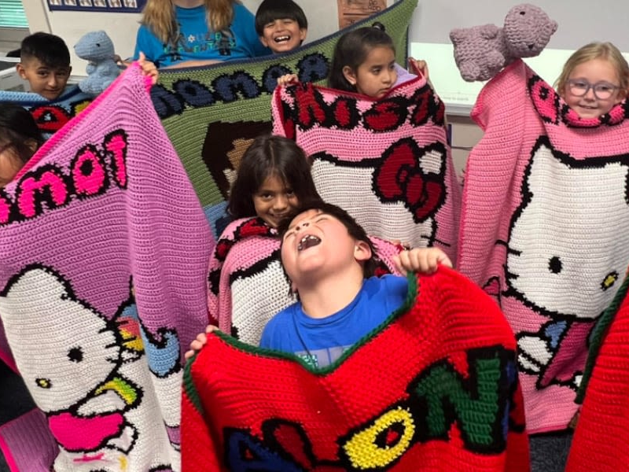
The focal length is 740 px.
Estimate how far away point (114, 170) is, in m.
1.631
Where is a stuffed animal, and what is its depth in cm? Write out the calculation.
Location: (97, 61)
Edges: (95, 31), (100, 94)
Size in pixels = √((100 - 95)² + (94 - 31)²) = 63 px
Real size ≈ 18.3 cm
Depth = focal length × real size / size in pixels = 740 × 18.3 / 63 = 215.0 cm
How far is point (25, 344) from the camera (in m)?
1.693
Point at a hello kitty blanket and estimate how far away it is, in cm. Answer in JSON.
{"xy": [573, 208], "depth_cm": 186.5}
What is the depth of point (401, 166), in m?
2.019
